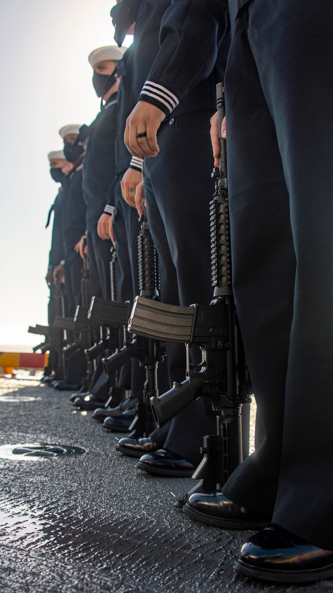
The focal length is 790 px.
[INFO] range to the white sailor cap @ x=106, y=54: 4.0 meters
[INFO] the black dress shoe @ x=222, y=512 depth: 1.8 meters
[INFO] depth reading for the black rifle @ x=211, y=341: 2.0 meters
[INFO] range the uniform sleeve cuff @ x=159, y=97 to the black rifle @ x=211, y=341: 0.7 meters
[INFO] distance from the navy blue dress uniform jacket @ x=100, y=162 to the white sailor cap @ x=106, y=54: 0.6 meters
